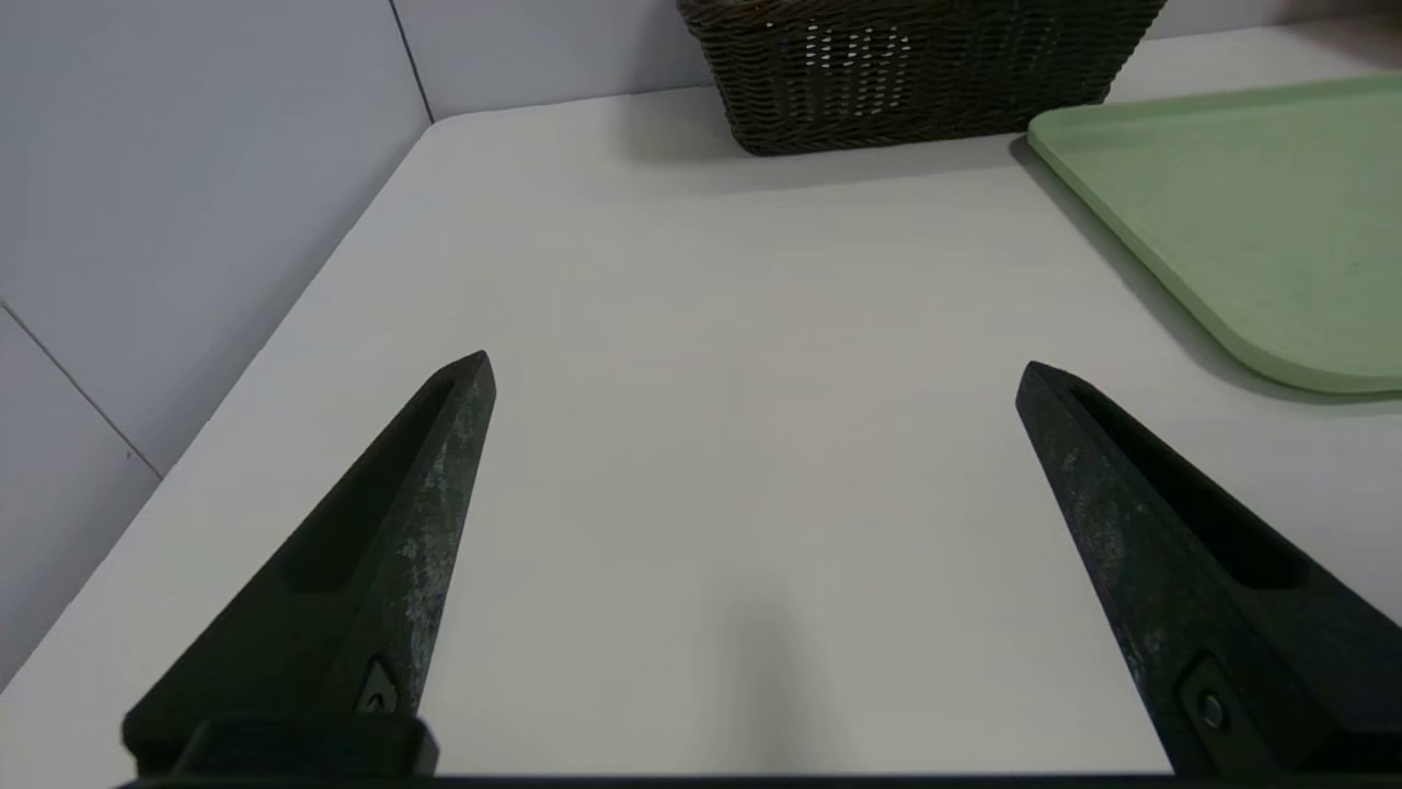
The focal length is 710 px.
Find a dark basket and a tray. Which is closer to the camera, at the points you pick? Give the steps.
Dark basket: at (920, 77), depth ≈ 41.4 cm
Tray: at (1238, 208), depth ≈ 34.6 cm
Compare the depths: 34.6 < 41.4
Closer to the camera: tray
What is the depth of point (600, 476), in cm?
25.8
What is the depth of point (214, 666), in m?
0.064
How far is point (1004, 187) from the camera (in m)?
0.392
